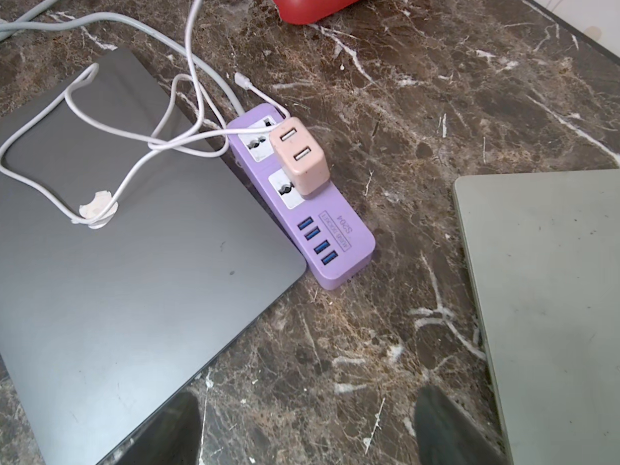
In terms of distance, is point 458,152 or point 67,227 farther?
point 458,152

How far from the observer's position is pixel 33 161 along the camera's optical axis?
0.303 metres

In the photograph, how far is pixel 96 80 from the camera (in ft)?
1.091

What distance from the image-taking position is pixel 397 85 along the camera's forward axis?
34.0cm

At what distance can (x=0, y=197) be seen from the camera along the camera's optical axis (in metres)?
0.291

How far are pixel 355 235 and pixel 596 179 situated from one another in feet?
0.706

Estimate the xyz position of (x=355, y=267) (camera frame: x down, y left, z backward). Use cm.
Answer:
(2.4, -3.4, -25.6)

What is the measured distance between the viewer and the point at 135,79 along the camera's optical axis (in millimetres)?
332

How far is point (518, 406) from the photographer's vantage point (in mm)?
233

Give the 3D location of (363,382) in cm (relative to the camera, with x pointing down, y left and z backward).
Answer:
(10.1, -3.8, -25.2)

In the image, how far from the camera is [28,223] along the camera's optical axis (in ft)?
0.928

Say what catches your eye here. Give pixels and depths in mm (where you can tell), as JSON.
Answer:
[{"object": "white cable", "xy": [34, 183]}, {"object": "grey laptop", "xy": [97, 291], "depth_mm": 263}]

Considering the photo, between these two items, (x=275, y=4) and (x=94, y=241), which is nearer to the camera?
(x=94, y=241)

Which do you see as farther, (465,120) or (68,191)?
(465,120)

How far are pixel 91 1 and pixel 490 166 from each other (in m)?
0.483

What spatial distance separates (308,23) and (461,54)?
17.0 cm

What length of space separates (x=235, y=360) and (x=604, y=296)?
27.7 cm

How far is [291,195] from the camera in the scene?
26.8 centimetres
